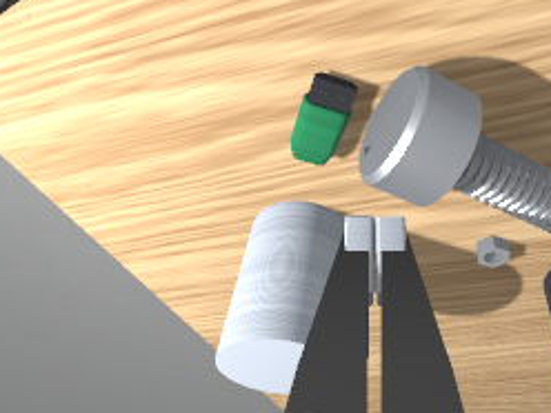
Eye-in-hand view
Input: What is the distance between the camera and the cylinder located at (278, 294)?
Output: About 0.161 m.
Input: How long would a straight line from the plug located at (323, 118) to the cylinder located at (278, 294) be?
Output: About 0.061 m.
Input: Find the distance between the nut located at (492, 245) and the camera.
Output: About 0.181 m.
